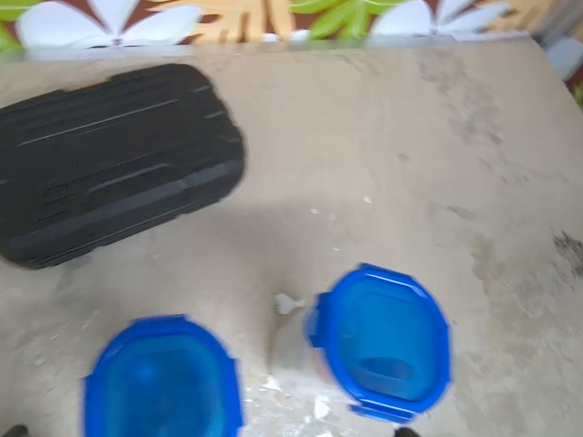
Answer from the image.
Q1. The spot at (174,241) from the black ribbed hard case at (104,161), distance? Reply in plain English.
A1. I'd say 4.1 in.

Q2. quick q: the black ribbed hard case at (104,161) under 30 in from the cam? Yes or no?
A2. Yes

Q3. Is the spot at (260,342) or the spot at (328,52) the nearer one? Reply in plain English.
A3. The nearer one is the spot at (260,342).

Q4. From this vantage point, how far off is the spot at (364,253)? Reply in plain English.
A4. Around 17.1 in.

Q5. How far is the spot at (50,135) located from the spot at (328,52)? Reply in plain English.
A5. Looks like 15.9 in.

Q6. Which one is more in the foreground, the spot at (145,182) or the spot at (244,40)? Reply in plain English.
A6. The spot at (145,182) is closest.

